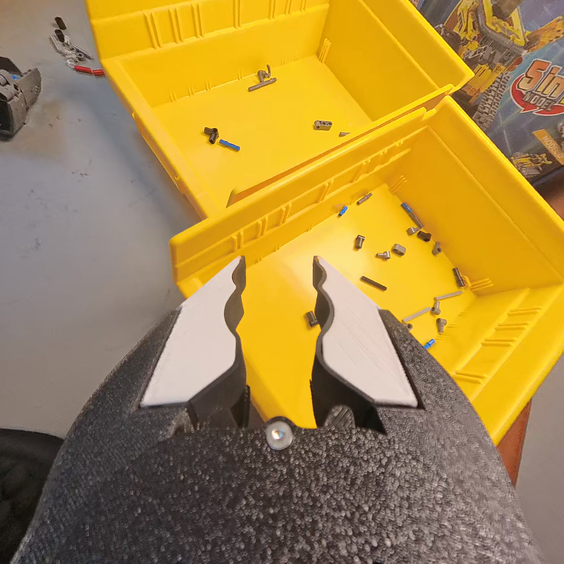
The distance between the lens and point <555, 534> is 236 mm.
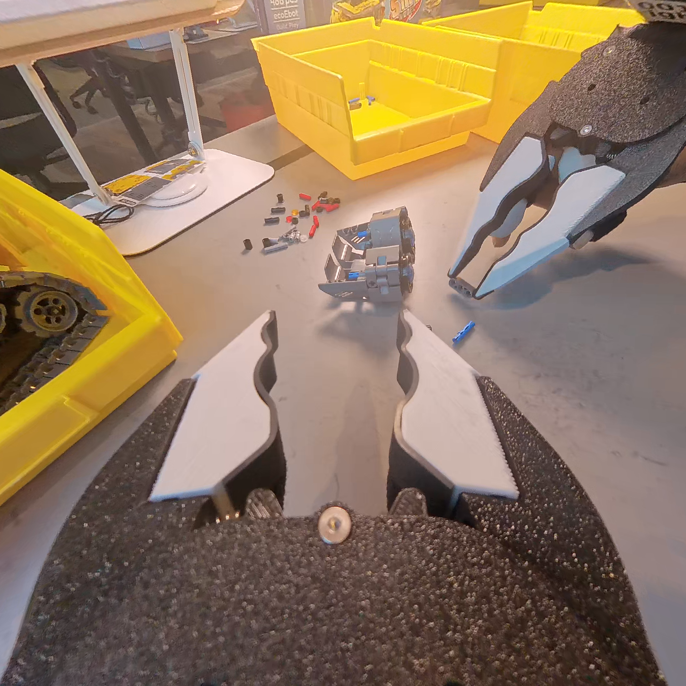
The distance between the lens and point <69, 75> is 3119 mm.
